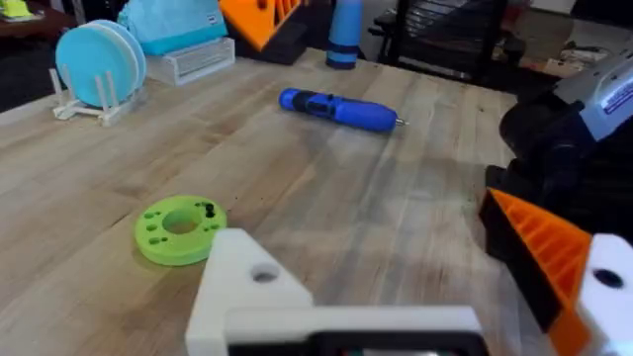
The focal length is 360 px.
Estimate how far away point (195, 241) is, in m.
0.354
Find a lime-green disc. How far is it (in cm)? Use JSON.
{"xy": [179, 223], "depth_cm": 39.1}
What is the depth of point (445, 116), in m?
0.714
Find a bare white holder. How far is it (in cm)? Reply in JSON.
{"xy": [71, 107], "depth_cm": 55.6}
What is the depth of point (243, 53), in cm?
85.3
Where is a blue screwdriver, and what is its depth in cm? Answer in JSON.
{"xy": [368, 115], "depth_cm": 60.1}
